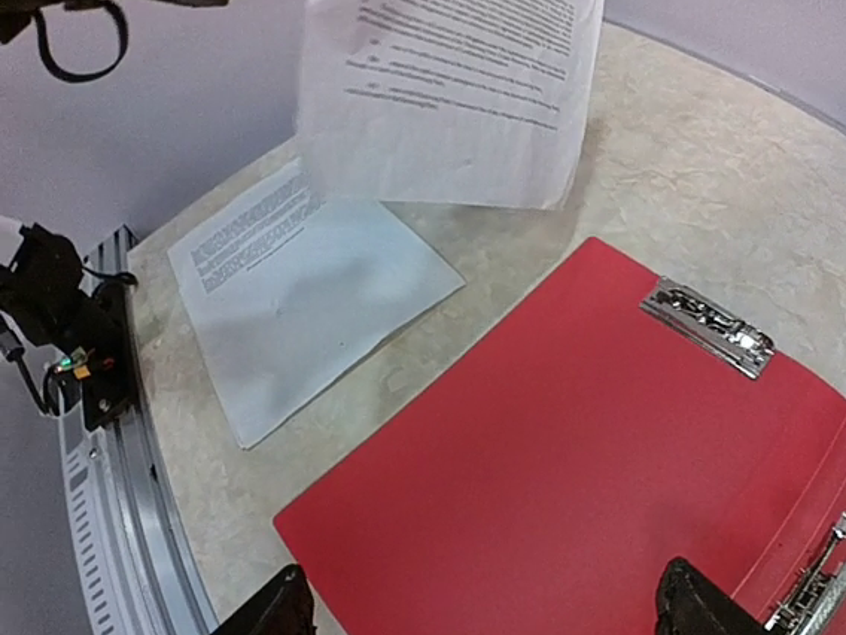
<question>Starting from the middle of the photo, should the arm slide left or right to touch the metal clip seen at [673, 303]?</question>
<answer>Right</answer>
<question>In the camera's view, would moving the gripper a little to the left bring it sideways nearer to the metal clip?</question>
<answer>No</answer>
